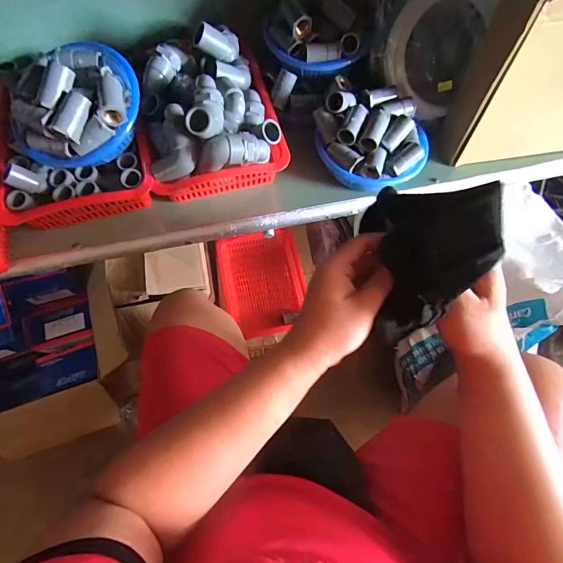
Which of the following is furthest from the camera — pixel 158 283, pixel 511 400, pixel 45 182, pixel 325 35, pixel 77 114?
pixel 158 283

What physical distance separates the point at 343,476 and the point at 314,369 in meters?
0.23

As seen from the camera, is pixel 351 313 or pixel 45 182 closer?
pixel 351 313

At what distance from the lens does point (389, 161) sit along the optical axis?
19.77 inches

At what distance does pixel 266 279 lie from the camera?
92.5cm

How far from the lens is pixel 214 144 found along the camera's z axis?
43.0 centimetres

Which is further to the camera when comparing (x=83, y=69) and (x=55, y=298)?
(x=55, y=298)

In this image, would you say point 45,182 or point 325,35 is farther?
point 325,35

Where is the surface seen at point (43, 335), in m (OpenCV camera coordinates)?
(-0.563, 0.127, 0.804)

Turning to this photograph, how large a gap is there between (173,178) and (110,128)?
3.68 inches

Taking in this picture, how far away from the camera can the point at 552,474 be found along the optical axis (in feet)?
0.97

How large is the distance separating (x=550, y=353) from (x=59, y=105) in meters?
1.29

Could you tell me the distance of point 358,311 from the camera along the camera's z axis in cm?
30.5

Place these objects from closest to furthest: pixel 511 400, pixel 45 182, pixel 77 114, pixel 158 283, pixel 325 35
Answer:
pixel 511 400
pixel 77 114
pixel 45 182
pixel 325 35
pixel 158 283

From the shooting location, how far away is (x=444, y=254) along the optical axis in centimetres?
28.9

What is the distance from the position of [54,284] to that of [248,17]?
26.94 inches

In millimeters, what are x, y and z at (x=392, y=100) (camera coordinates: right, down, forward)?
(169, -276, 517)

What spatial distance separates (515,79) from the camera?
567mm

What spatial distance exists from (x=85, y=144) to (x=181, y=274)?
1.401ft

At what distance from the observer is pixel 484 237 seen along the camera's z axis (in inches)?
10.33

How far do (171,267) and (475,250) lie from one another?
69.4 cm

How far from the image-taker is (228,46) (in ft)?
1.60

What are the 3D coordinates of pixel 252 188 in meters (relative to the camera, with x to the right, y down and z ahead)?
(-0.046, -0.148, 0.537)
